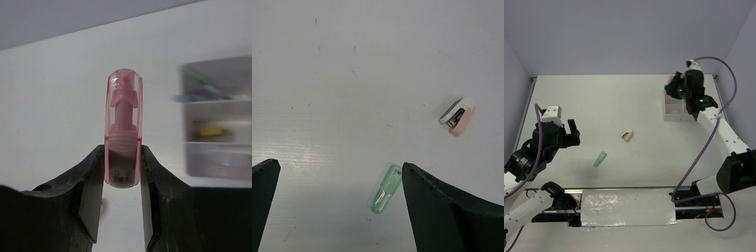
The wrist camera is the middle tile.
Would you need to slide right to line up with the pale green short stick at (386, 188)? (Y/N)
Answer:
Y
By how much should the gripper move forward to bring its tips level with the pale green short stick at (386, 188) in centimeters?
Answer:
9.3
